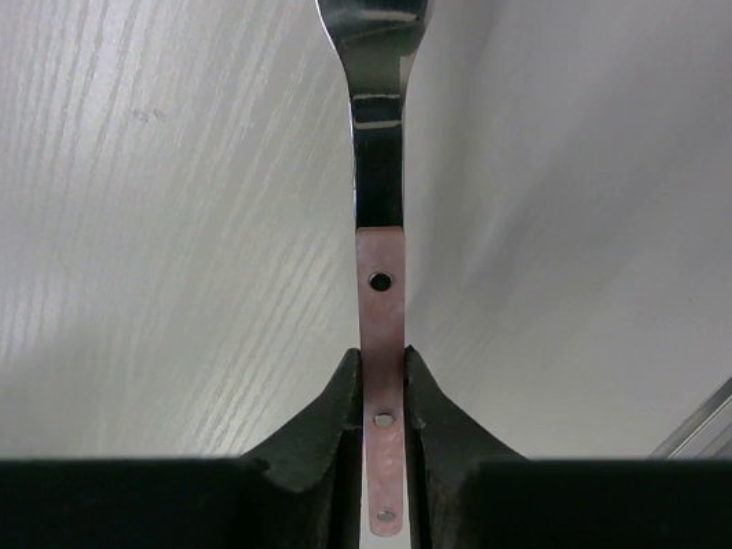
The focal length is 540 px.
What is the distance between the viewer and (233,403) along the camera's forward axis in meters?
0.187

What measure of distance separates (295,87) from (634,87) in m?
0.088

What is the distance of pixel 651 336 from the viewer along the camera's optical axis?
166 millimetres

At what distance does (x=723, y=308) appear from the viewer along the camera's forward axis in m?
0.161

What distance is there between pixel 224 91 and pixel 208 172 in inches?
0.90

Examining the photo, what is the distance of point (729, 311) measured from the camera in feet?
0.528

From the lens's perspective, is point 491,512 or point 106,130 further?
point 106,130

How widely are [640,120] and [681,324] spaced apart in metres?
0.067

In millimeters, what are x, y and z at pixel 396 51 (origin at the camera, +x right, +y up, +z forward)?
(6, 43, 106)

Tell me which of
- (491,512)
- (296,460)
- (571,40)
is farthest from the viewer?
(571,40)

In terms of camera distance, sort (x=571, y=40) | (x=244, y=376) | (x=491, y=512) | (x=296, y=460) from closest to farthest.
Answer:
(x=491, y=512) < (x=296, y=460) < (x=571, y=40) < (x=244, y=376)

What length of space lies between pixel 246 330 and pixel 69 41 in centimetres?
9.2

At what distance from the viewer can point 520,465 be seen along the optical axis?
3.5 centimetres

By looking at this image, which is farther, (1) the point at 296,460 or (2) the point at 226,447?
(2) the point at 226,447

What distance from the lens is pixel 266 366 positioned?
18.0 centimetres

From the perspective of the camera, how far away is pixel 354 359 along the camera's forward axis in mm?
143

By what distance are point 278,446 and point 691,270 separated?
0.135 metres

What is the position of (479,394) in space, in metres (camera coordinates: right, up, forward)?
(0.038, -0.041, 0.179)

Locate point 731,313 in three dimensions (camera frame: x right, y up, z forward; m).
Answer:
(0.114, -0.012, 0.161)

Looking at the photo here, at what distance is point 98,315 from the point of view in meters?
0.176

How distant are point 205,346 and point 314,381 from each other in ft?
0.123

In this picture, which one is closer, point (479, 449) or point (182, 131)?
point (479, 449)

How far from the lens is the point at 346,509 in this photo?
0.279 feet
